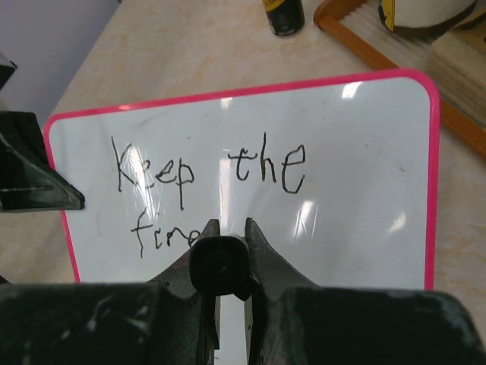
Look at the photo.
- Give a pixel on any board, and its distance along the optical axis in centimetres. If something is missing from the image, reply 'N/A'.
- x=364, y=175, 21 cm
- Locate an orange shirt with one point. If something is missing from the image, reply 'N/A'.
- N/A
